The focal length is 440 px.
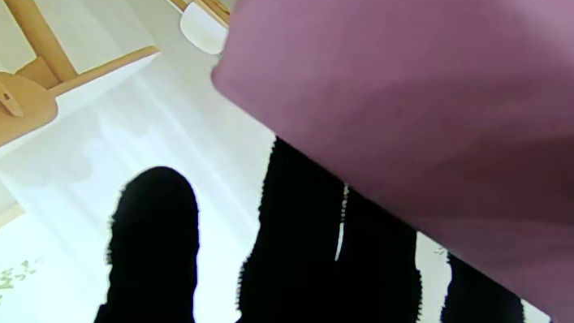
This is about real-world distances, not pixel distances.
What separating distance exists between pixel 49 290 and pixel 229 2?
295 millimetres

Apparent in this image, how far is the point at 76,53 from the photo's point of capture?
0.395 metres

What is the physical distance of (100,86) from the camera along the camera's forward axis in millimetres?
395

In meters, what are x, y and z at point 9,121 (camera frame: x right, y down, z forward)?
(-0.206, -0.029, 0.368)

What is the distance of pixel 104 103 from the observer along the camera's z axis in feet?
1.293

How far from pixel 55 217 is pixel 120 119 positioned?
9.2 cm

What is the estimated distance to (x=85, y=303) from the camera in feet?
1.187

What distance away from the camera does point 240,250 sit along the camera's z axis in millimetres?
408

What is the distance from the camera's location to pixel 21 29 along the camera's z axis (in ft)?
1.264

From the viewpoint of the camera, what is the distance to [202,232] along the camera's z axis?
400 mm

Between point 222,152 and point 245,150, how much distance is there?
0.072ft

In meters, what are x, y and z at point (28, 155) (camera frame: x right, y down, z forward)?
(-0.194, -0.003, 0.368)

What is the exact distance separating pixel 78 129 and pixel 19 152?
0.142 feet

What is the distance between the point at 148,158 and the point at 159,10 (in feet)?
0.447

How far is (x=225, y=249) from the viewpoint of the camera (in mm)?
404

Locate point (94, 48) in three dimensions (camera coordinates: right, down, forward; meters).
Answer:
(-0.156, -0.093, 0.400)

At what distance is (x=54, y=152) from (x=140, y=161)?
0.202 ft

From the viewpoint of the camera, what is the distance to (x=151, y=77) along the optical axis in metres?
0.411
